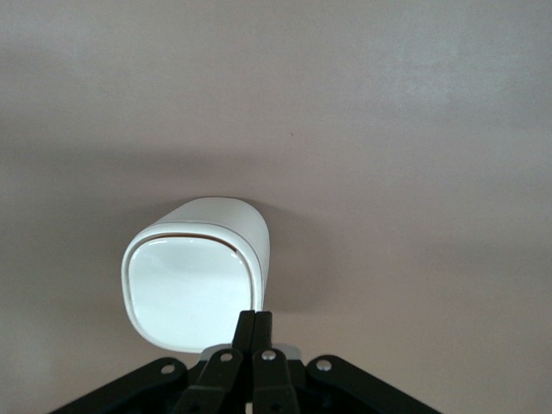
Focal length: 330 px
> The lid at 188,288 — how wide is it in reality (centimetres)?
About 11.8 centimetres
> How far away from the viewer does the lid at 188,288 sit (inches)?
About 11.6 inches
